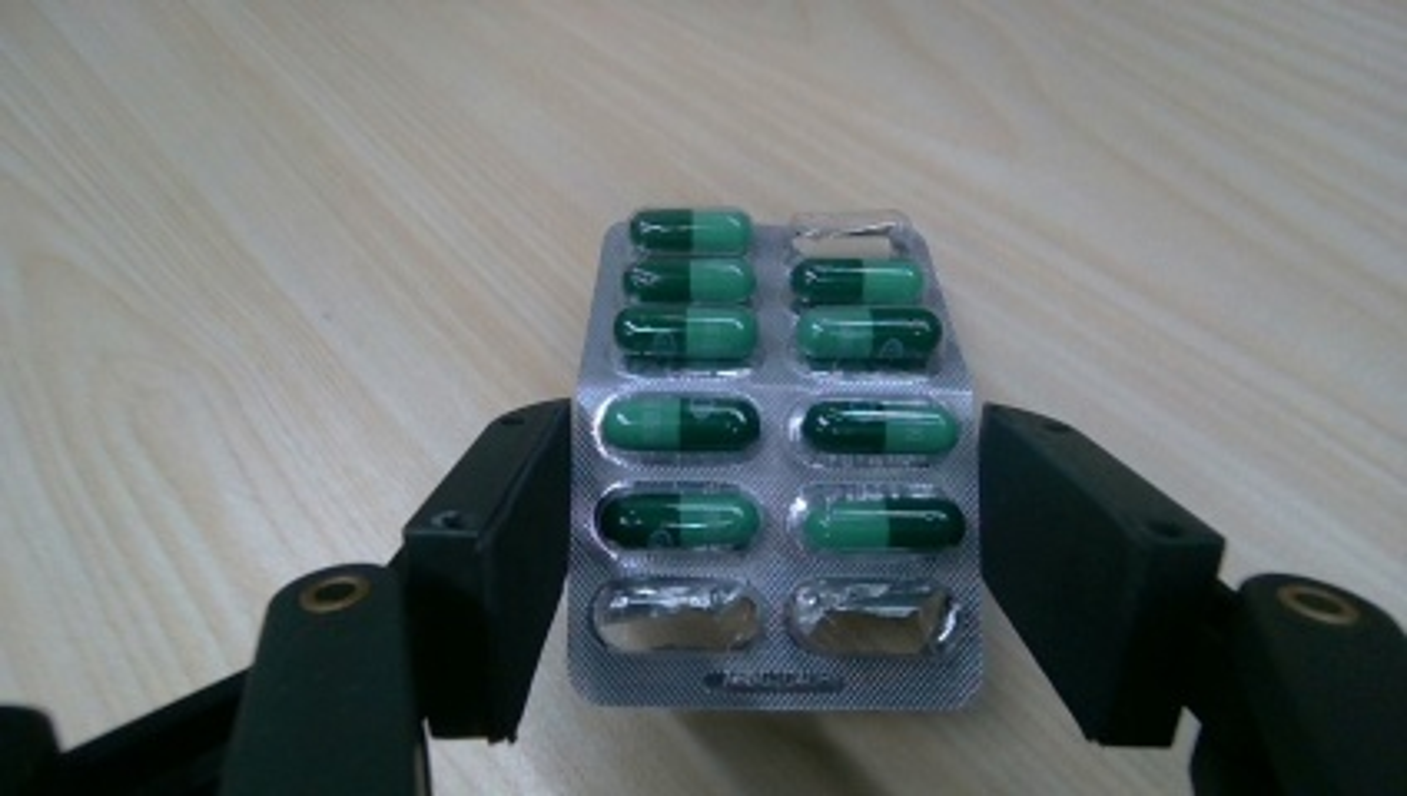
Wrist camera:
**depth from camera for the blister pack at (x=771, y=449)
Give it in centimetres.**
In camera coordinates, the blister pack at (x=771, y=449) has a depth of 8.4 centimetres.

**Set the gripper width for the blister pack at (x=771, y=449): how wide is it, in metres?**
Measured across, the blister pack at (x=771, y=449) comes to 0.048 metres.

